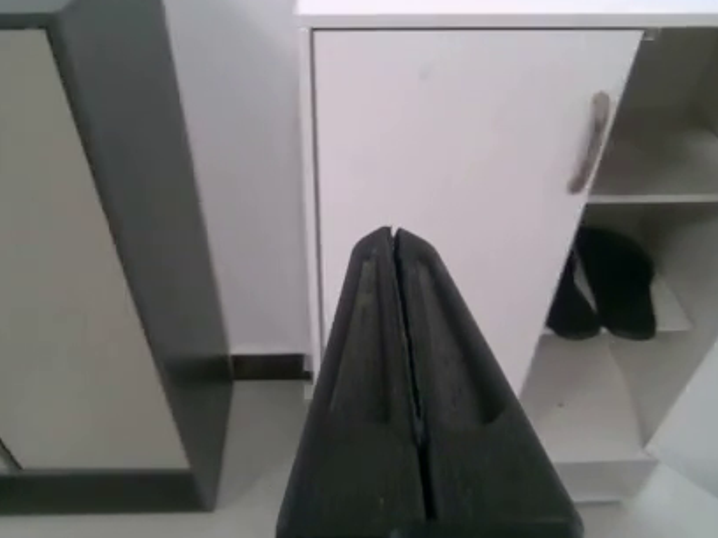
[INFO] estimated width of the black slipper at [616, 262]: 9 cm
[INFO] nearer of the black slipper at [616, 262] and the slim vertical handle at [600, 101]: the slim vertical handle
